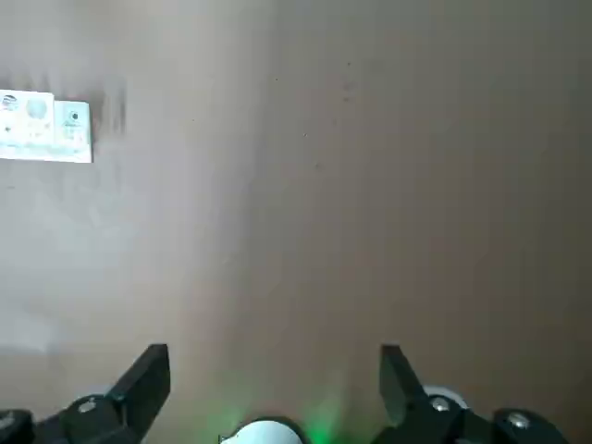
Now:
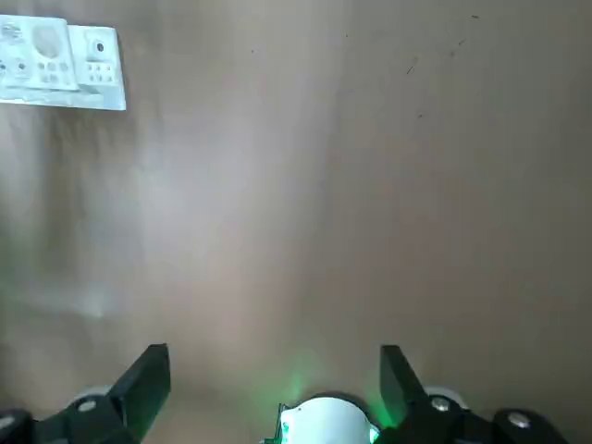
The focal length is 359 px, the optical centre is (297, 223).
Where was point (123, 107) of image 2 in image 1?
[89, 161]
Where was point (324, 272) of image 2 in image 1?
[253, 295]
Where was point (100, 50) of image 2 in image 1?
[75, 118]
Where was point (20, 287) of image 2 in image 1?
out of view
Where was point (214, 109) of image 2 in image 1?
[163, 162]
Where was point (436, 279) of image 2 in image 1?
[345, 296]
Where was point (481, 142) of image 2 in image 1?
[363, 184]
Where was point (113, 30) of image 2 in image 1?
[87, 104]
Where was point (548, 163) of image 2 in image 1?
[413, 198]
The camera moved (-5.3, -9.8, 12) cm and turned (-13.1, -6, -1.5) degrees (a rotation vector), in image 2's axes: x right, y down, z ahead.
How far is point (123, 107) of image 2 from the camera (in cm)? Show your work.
Same point in image 1: (89, 161)
Lens distortion: small
With the camera's turn undone = (89, 161) rotated by (13.1, 6, 1.5) degrees = (127, 72)
Shift in y = 72 − 107 = -35 px
Pixels from centre = 72 − 223 = -151 px
Depth = (focal length × move down − pixels from centre × move ahead) / shift = (359 × (-9.8) − (-151) × 12) / (-35) = (-3518.2 − (-1812)) / (-35) = -1706.2 / (-35) = 48.7 cm
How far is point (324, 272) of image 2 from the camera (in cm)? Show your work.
Same point in image 1: (253, 295)
Lens distortion: small
With the camera's turn undone = (253, 295) rotated by (13.1, 6, 1.5) degrees = (291, 211)
Shift in y = 211 − 272 = -61 px
Pixels from centre = 211 − 223 = -12 px
Depth = (focal length × move down − pixels from centre × move ahead) / shift = (359 × (-9.8) − (-12) × 12) / (-61) = (-3518.2 − (-144)) / (-61) = -3374.2 / (-61) = 55.3 cm
